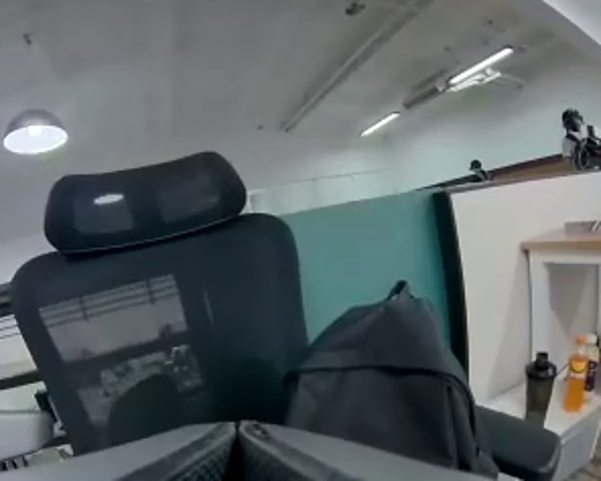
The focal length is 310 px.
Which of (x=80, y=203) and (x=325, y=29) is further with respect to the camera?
(x=325, y=29)

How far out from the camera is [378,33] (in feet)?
12.155

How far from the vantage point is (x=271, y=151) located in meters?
5.726

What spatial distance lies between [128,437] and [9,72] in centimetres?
364.1

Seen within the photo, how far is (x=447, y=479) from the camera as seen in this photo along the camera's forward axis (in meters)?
0.063

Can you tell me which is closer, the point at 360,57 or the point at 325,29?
the point at 325,29

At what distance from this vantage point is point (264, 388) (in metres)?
0.490

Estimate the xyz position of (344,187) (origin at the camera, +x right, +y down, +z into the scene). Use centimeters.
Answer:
(89.8, -107.6, 635.8)

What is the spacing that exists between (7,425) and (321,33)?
174.94 inches

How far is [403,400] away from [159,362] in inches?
14.67

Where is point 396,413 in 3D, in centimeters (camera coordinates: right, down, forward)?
(9.2, 15.2, 25.3)

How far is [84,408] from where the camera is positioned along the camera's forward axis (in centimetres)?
35.0

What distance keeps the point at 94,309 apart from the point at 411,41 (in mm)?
4932

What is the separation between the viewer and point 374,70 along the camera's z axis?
179.92 inches

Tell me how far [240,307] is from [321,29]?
4057 millimetres

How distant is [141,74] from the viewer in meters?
3.212

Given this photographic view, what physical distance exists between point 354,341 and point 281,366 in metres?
0.246

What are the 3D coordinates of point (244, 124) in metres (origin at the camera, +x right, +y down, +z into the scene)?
(-0.950, -2.099, 5.351)

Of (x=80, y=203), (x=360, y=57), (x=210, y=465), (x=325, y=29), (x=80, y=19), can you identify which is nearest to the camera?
(x=210, y=465)

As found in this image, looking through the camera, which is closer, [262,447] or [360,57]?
[262,447]

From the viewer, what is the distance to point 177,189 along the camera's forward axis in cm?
53.5

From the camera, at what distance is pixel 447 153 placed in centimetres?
562.2

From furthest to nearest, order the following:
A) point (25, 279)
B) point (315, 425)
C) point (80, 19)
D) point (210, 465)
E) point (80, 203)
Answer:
1. point (80, 19)
2. point (80, 203)
3. point (25, 279)
4. point (315, 425)
5. point (210, 465)
